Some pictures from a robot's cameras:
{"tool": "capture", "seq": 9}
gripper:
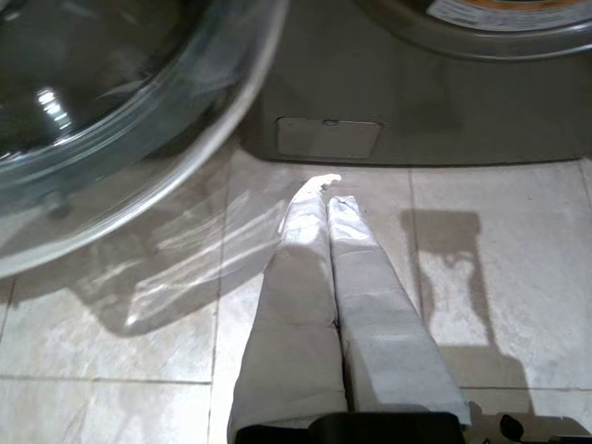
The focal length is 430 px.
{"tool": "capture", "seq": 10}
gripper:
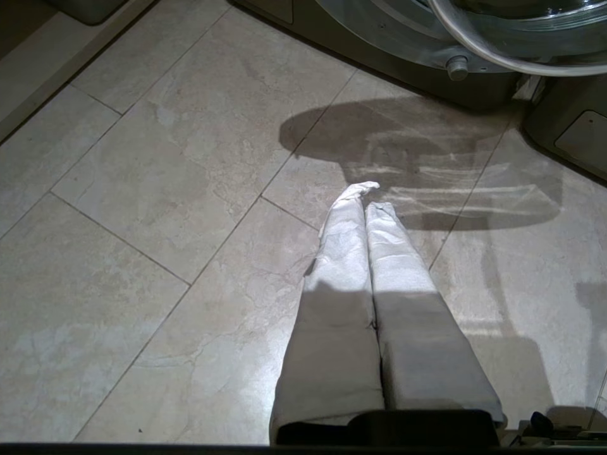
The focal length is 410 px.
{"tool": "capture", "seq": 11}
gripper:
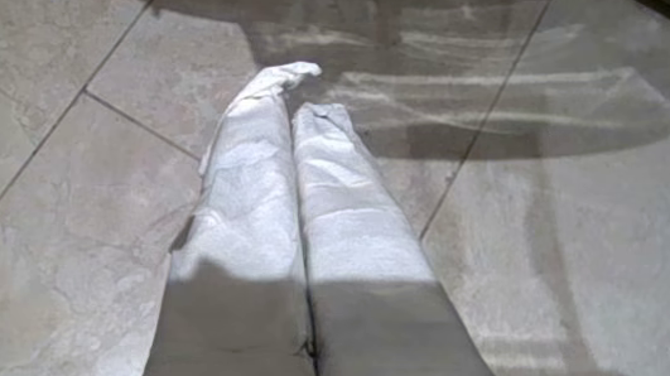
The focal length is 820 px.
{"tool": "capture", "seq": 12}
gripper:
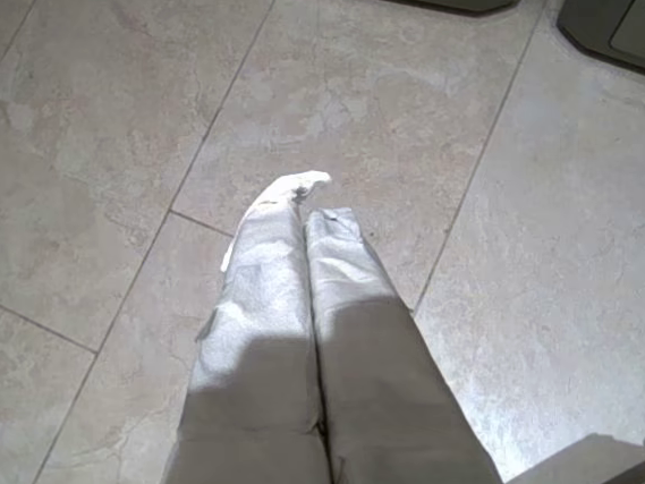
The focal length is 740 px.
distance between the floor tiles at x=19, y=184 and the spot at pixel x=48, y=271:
5.3 in
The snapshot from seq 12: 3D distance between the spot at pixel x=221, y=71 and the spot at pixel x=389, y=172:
10.6 in
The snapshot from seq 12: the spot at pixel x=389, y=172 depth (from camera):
37.3 in
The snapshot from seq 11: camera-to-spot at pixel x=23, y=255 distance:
27.1 in
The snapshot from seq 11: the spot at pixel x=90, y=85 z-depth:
29.6 in
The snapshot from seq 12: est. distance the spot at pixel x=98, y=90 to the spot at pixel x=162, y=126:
4.5 in
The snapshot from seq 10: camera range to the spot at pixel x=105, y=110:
34.1 in
